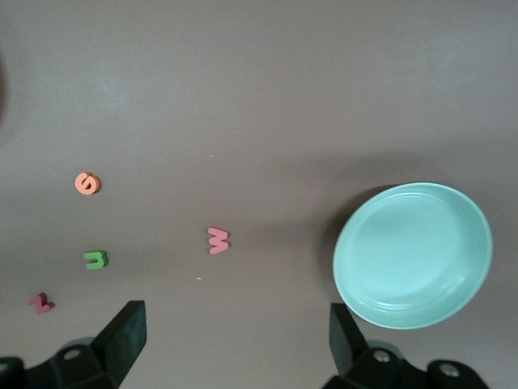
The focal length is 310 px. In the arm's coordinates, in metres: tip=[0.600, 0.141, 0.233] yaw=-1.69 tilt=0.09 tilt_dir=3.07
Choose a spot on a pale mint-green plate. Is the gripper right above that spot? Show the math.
Pale mint-green plate: pixel (414, 247)
Going straight down, the gripper lands at: (249, 205)
Gap right in the picture ≈ 0.215 m
Gap up in the picture ≈ -0.059 m
Picture right, in the arm's axes = (cos(yaw), sin(yaw)) = (cos(-1.69), sin(-1.69)) = (-0.119, -0.993)
Picture up, in the arm's axes = (-sin(yaw), cos(yaw)) = (0.993, -0.119)
Move = gap right × picture right + gap up × picture up = 0.215 × (-0.119, -0.993) + (-0.059) × (0.993, -0.119) = (-0.084, -0.206) m
Goal = tip + move = (0.600, 0.141) + (-0.084, -0.206) = (0.516, -0.065) m
Length of the move = √((-0.084)² + (-0.206)²) = 0.222 m
Lined up (within 0.02 m)? 0.222 ≥ 0.02, so no
